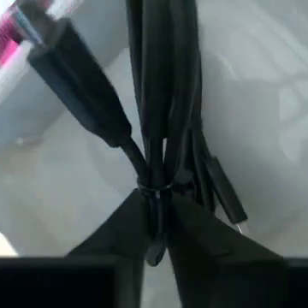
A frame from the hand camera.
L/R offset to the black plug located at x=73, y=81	Left by 1 in
